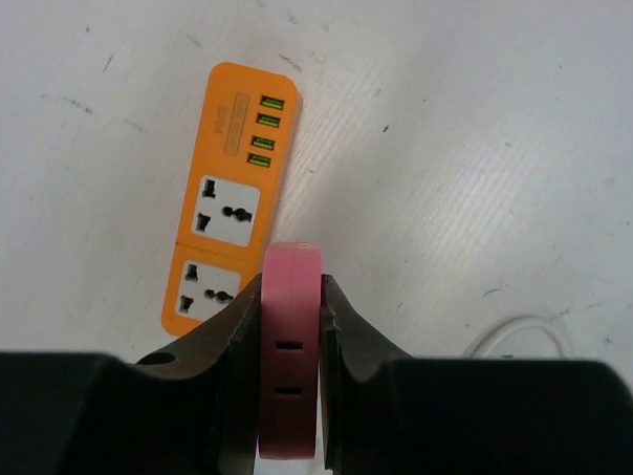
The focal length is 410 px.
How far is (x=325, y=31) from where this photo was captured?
0.240 metres

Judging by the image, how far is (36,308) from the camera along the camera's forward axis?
27.3cm

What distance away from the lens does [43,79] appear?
24.9 centimetres

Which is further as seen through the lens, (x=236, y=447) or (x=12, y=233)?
(x=12, y=233)

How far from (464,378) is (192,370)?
47mm

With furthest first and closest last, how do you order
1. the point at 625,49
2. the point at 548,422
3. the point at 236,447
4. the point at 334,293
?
the point at 625,49, the point at 334,293, the point at 236,447, the point at 548,422

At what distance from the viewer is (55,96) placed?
0.250 meters

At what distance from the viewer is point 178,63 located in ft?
0.804

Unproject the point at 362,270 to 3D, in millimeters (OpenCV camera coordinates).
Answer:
(29, 21, 262)

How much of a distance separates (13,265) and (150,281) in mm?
94

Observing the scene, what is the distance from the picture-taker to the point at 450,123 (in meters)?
0.246

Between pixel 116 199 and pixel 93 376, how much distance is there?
0.834ft

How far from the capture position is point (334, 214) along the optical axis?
0.257 metres

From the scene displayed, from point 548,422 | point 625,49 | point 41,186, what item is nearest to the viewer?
point 548,422

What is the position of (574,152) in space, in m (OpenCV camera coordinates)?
(0.155, -0.051, 0.246)

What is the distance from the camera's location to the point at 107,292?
0.269 meters

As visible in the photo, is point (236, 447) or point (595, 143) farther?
point (595, 143)

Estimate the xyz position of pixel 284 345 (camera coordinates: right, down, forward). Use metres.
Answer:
(-0.009, 0.030, 0.113)

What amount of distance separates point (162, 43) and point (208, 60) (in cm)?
2.9

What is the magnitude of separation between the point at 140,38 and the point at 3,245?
163mm

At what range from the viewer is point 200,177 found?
0.738 ft

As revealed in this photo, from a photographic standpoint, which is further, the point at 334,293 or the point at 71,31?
the point at 71,31

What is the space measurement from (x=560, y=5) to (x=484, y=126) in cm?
7.7
